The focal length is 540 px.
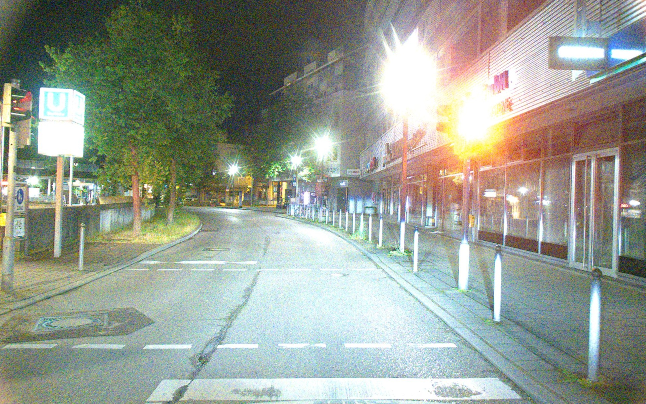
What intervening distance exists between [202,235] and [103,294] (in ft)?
45.7

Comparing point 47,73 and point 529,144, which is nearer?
point 47,73

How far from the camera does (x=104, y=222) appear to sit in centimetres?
1911

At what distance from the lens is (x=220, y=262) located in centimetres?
1296

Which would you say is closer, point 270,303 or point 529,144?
point 270,303

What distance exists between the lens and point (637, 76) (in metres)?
8.08

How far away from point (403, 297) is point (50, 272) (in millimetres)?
6794

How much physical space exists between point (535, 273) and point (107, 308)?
316 inches

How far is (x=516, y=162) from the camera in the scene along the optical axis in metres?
15.7

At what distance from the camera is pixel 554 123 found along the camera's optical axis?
43.9 ft

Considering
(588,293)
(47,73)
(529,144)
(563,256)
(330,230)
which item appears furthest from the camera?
(330,230)

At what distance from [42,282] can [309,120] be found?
133 ft

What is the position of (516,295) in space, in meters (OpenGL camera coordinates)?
(2.91, -1.43, -8.39)

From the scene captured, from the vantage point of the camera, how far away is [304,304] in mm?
8026

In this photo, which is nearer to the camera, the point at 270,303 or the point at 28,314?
the point at 28,314

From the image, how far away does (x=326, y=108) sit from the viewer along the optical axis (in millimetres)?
53934

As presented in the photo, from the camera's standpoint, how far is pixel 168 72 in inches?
650

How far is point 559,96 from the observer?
10.2 metres

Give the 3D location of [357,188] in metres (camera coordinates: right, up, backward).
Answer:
(2.77, 0.94, -51.61)

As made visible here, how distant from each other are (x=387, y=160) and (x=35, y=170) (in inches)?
2377

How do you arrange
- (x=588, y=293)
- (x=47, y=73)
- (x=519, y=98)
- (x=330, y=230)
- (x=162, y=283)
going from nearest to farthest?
(x=588, y=293) → (x=162, y=283) → (x=519, y=98) → (x=47, y=73) → (x=330, y=230)

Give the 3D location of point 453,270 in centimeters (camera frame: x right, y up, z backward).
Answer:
(259, -142, -1125)

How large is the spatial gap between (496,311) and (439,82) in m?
14.6
